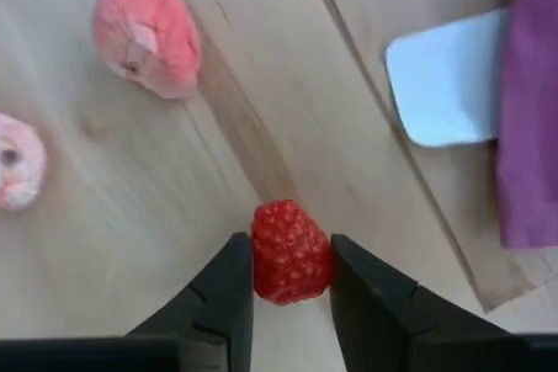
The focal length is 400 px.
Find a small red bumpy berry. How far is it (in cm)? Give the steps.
Location: (292, 259)
Opposite edges: (288, 199), (294, 302)
Span in pixels = √((294 - 288)² + (302 - 199)²) = 103 px
True span ≈ 2.7 cm
Distance = focal length · true span / span in pixels = 400 · 2.7 / 103 = 10.5 cm
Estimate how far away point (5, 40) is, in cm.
11.5
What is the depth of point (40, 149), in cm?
11.2
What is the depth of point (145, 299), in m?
0.122
